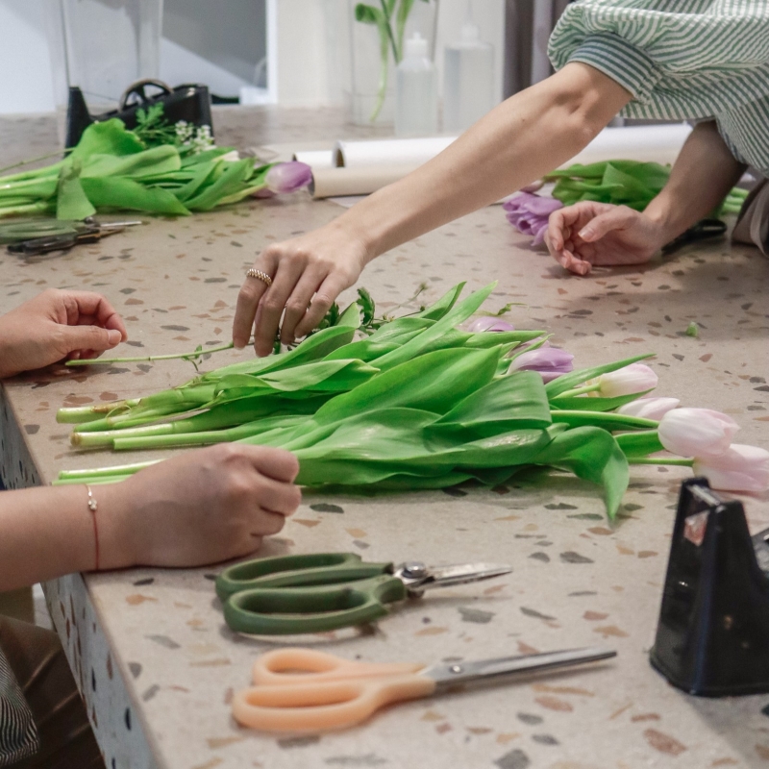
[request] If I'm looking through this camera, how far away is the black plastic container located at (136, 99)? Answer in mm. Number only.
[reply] 1675
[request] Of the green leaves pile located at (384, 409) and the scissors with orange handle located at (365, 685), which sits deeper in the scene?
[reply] green leaves pile
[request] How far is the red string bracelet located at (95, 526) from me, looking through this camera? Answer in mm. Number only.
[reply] 848
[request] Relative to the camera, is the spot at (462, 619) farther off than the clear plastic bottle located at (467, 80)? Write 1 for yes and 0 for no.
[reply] 0
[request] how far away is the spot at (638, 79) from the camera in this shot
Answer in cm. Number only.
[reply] 119.7
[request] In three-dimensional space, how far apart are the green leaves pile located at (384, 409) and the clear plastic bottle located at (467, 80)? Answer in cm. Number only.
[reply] 108.5
